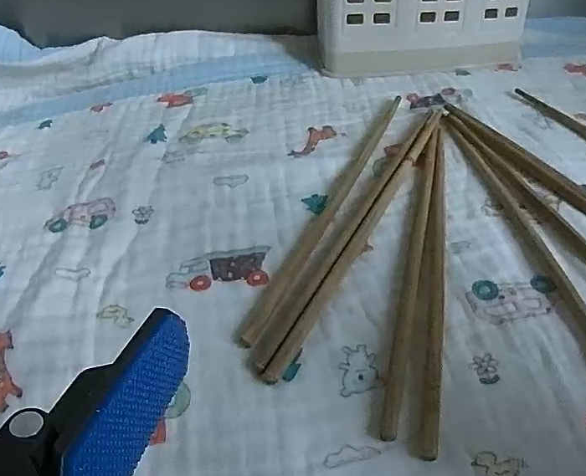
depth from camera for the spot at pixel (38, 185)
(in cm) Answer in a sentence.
Its depth is about 34.4cm.

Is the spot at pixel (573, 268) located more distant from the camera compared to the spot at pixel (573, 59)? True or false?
False

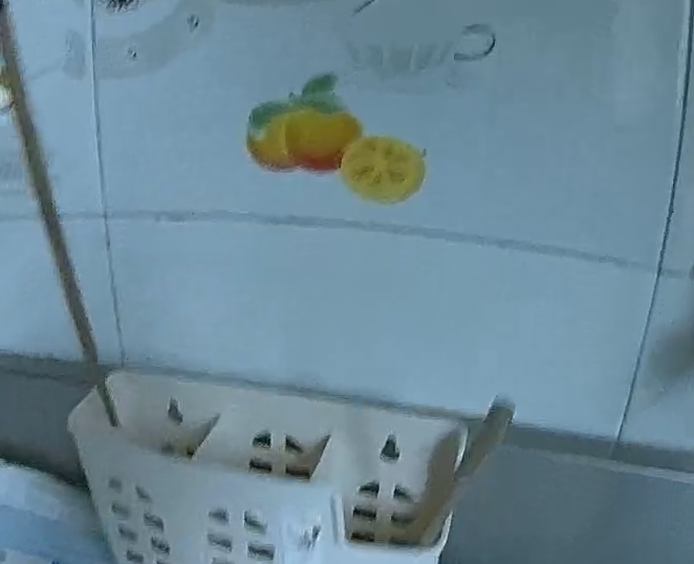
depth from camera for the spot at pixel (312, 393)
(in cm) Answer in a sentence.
Its depth is about 39.8cm.

